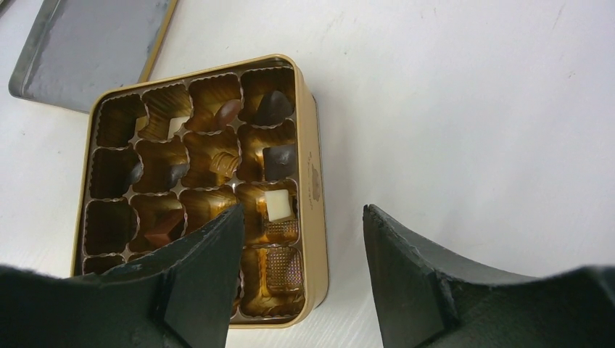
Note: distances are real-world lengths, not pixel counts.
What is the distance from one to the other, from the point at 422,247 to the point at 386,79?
19.5 cm

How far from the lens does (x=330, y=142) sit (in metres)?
0.26

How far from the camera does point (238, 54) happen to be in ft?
0.98

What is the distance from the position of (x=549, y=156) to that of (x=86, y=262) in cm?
34.1

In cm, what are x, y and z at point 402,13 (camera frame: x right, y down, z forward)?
(8.2, -13.7, 26.5)

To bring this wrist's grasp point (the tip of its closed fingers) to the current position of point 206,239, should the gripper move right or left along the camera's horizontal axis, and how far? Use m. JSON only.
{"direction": "left", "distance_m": 0.029}

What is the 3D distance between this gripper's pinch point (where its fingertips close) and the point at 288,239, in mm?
84

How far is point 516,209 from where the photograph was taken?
21.2 centimetres

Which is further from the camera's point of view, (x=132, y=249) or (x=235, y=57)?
(x=235, y=57)

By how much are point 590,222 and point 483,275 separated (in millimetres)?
196

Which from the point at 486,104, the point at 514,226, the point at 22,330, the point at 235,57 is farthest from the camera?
the point at 235,57

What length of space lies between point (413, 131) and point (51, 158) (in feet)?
1.22

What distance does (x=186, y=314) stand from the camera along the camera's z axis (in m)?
0.08

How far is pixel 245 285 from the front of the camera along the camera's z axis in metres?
0.22

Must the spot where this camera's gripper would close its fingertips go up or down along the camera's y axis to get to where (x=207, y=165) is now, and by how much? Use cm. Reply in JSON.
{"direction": "up", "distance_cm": 2.4}

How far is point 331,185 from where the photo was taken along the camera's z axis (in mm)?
249

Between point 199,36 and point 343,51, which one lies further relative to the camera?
point 199,36

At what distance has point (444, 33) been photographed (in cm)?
25.1

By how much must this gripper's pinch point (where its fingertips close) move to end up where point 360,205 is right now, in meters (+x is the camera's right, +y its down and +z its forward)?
(0.043, 0.006, 0.090)

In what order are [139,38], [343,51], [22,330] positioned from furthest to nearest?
[139,38], [343,51], [22,330]

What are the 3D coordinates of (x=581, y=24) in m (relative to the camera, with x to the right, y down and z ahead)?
(0.200, -0.110, 0.226)

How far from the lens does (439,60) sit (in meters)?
0.25

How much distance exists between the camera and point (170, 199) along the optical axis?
23.5 cm

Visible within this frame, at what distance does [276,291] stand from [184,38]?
0.27 metres

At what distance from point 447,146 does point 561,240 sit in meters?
0.09

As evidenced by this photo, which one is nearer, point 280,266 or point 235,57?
point 280,266

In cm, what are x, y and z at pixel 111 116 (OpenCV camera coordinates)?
(-16.5, -5.0, 26.5)
